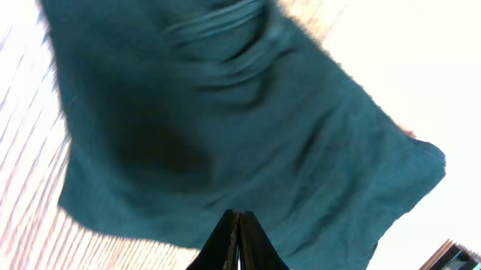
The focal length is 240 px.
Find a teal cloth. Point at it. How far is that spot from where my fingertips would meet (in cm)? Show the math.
Where the fingertips would meet: at (237, 223), depth ~ 9.5 cm
Teal cloth: at (222, 121), depth ~ 13.3 cm
Forward = object depth - fingertip depth = 13.3 - 9.5 = 3.8 cm
Right of the fingertips ~ -0.8 cm
Down from the fingertips ~ -4.2 cm
Total distance = sqrt(forward**2 + right**2 + down**2) = sqrt(3.8**2 + (-0.8)**2 + (-4.2)**2) = 5.7 cm
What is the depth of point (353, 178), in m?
0.159
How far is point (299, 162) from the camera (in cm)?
14.9
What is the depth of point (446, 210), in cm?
18.8
